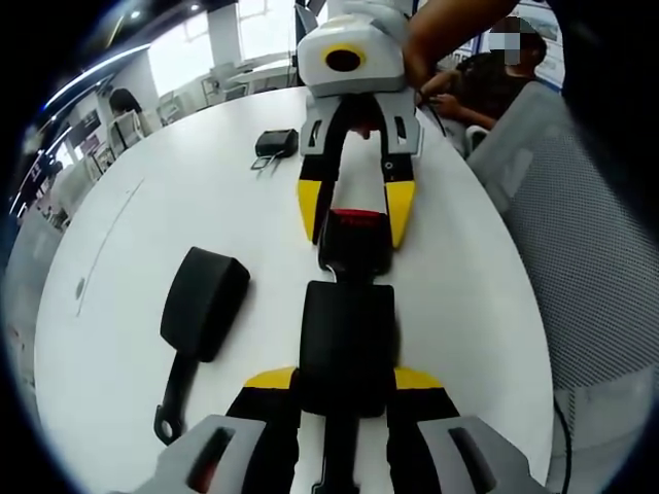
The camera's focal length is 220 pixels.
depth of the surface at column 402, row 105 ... 13.4cm
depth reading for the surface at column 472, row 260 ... 16.4cm
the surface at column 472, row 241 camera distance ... 17.6cm
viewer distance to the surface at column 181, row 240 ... 17.9cm
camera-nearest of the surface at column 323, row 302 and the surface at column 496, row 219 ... the surface at column 323, row 302
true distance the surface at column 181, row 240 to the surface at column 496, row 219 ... 33.7cm
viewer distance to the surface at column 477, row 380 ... 11.4cm
